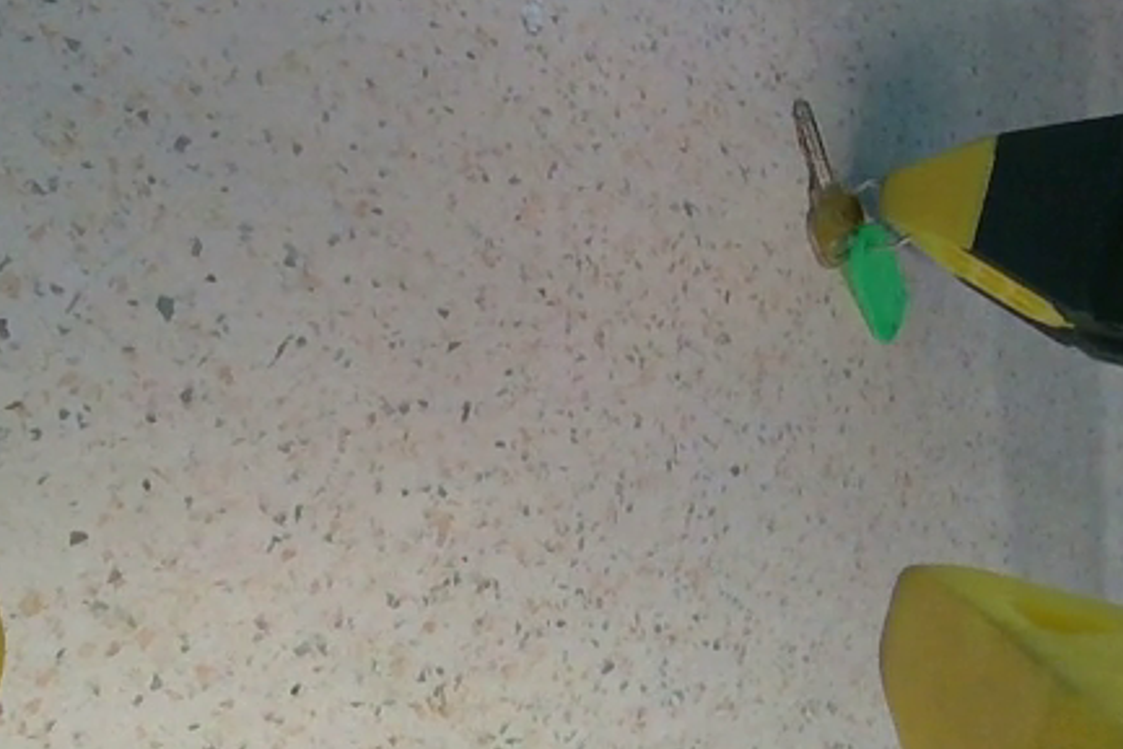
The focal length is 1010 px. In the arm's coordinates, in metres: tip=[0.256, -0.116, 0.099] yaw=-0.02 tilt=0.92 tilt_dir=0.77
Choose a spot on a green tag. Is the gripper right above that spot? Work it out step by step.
Green tag: at (875, 278)
Where the gripper would land: (57, 515)
Error right in the image ≈ 0.270 m
Error up in the image ≈ 0.054 m
Image right, in the arm's axes = (cos(yaw), sin(yaw)) = (cos(-0.02), sin(-0.02)) = (1.000, -0.020)
Image up, in the arm's axes = (-sin(yaw), cos(yaw)) = (0.020, 1.000)
Move = error right × image right + error up × image up = 0.270 × (1.000, -0.020) + 0.054 × (0.020, 1.000) = (0.271, 0.049) m
Target = tip + move = (0.256, -0.116) + (0.271, 0.049) = (0.527, -0.067) m
Length of the move = √(0.271² + 0.049²) = 0.275 m
Lined up (within 0.02 m)? 0.275 ≥ 0.02, so no
